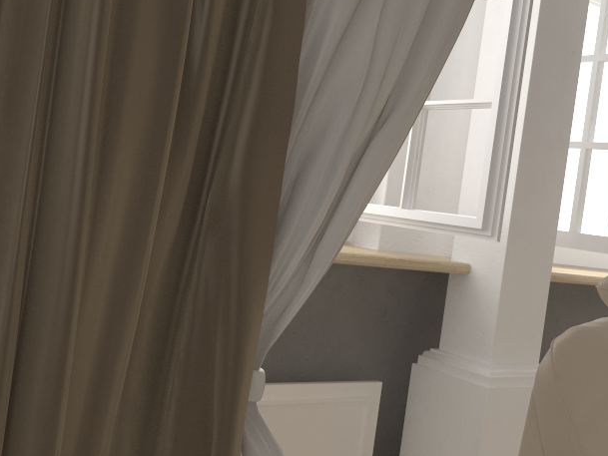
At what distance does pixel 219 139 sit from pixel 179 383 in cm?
39

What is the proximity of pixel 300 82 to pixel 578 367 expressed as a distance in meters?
0.66

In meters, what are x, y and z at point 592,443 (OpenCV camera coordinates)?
(0.39, 0.29, 1.18)

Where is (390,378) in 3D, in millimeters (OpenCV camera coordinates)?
(259, 449, 2625)

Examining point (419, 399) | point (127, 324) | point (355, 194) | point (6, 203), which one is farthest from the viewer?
point (419, 399)

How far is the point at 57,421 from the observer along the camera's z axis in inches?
46.3

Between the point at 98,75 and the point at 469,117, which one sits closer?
the point at 98,75

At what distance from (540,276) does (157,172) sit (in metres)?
1.44

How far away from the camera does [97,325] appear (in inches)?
49.5

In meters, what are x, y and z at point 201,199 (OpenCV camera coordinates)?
(-0.16, -0.05, 1.43)

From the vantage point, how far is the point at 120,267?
1269 millimetres

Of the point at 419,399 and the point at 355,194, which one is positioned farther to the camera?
the point at 419,399

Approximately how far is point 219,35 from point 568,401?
749mm

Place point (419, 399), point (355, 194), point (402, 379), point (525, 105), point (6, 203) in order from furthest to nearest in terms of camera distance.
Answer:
point (402, 379)
point (419, 399)
point (525, 105)
point (355, 194)
point (6, 203)

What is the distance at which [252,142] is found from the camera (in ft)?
4.46

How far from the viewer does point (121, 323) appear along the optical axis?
4.19 feet

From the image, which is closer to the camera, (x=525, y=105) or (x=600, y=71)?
(x=525, y=105)

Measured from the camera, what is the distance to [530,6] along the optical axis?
77.8 inches

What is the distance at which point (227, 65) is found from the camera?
1.42 metres

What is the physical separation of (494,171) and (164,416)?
0.97 metres

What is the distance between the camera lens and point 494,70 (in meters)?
2.42

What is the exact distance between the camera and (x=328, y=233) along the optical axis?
1.54 m

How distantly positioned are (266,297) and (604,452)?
1.95ft
